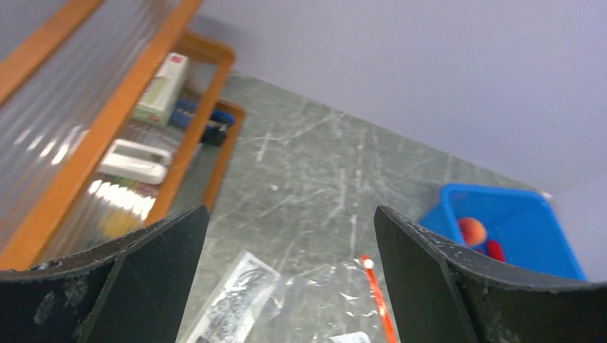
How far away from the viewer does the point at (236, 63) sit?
around 0.719 meters
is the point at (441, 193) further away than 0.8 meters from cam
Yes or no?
no
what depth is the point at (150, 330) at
around 0.095 meters
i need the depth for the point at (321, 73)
around 0.705 meters
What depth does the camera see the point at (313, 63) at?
around 0.688 meters
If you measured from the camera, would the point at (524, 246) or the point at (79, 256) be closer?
the point at (79, 256)
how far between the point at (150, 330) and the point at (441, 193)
around 0.589 meters
